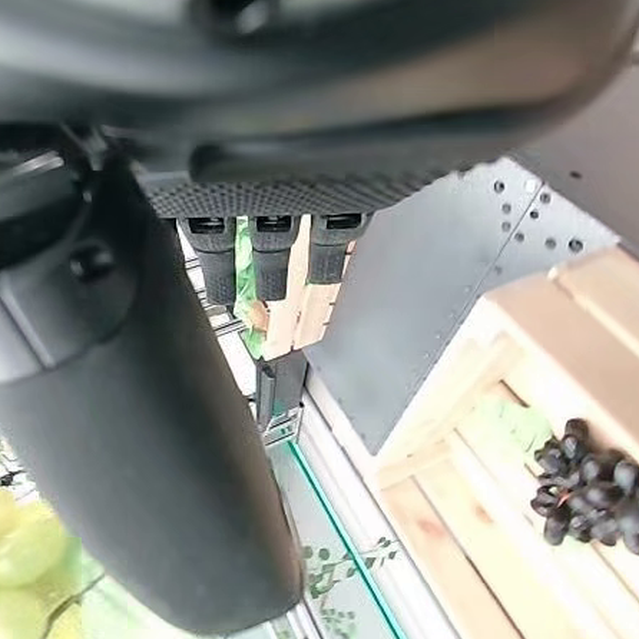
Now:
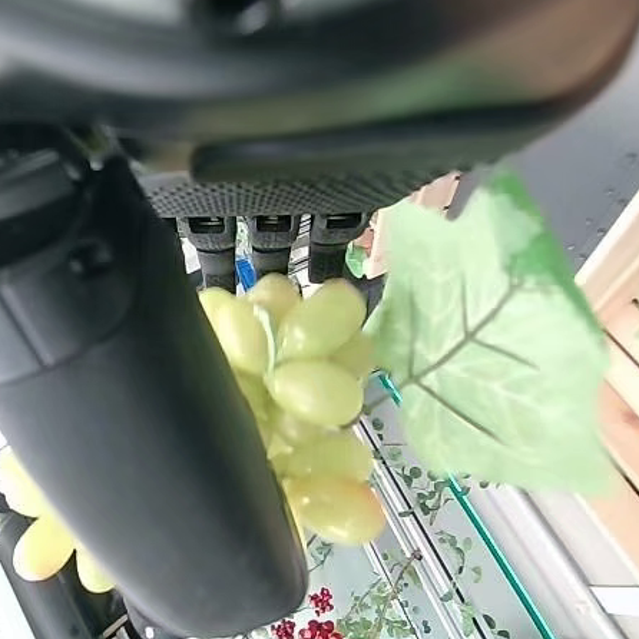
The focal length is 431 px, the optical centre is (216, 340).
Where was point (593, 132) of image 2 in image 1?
[436, 264]
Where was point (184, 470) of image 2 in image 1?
on the gripper
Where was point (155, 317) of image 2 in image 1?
on the gripper
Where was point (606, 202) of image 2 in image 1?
[448, 323]
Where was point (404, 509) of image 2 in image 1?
hidden
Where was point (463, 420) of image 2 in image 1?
hidden
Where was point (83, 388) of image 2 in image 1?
on the gripper
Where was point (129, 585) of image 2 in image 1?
on the gripper
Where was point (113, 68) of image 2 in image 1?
on the gripper
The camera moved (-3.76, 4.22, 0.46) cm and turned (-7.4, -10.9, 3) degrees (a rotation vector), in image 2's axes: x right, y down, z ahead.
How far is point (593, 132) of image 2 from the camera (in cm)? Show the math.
Match in image 1: (436, 264)
Lens distortion: small
Corrected for the turn = (436, 264) rotated by (7.4, 10.9, -3) degrees = (556, 175)
Parallax in y = 175 - 132 = 43 px
Pixels from centre = 175 - 340 = -165 px
Depth = (focal length * move down - pixels from centre * move ahead) / parallax = (431 * 4.22 - (-165) * 0.46) / 43 = (1818.82 - (-75.9)) / 43 = 1894.72 / 43 = 44.1 cm
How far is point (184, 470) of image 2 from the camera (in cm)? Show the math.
Match in image 1: it moves with the camera, so can't triangulate
Depth by eye ≈ 7.1 cm
